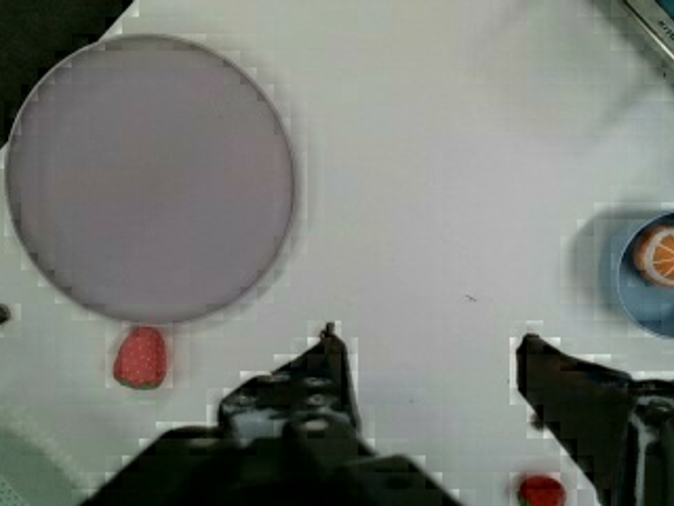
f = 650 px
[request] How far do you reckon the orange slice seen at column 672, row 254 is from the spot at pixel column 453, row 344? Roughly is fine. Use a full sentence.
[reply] From the orange slice seen at column 672, row 254 to the spot at pixel column 453, row 344 it is 19 cm.
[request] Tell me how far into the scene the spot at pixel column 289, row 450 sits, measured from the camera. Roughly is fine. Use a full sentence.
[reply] The depth of the spot at pixel column 289, row 450 is 10 cm.
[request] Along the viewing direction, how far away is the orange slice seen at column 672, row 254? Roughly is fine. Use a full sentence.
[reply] In this image, the depth of the orange slice seen at column 672, row 254 is roughly 54 cm.
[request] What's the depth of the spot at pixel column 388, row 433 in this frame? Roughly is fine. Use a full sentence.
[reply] The spot at pixel column 388, row 433 has a depth from the camera of 56 cm.
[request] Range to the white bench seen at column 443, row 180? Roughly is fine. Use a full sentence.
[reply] Seen from the camera, the white bench seen at column 443, row 180 lies at a depth of 56 cm.
